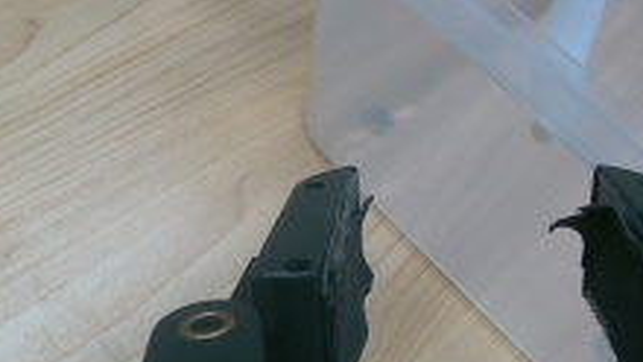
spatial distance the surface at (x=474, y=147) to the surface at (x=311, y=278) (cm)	10.2
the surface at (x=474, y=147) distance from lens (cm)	16.9
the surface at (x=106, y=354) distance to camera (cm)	19.1
